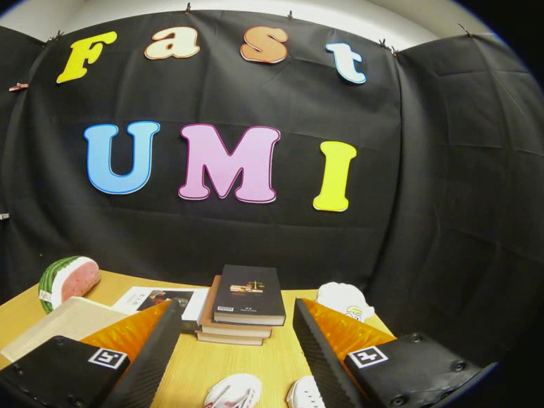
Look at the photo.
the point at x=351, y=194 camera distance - 92.4 cm
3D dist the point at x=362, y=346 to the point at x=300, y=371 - 45.4 cm
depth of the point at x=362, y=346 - 8.1 cm
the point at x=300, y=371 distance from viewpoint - 37.6 cm
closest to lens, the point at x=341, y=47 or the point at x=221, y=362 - The point at x=221, y=362
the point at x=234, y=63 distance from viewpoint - 75.1 cm
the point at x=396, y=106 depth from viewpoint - 90.8 cm
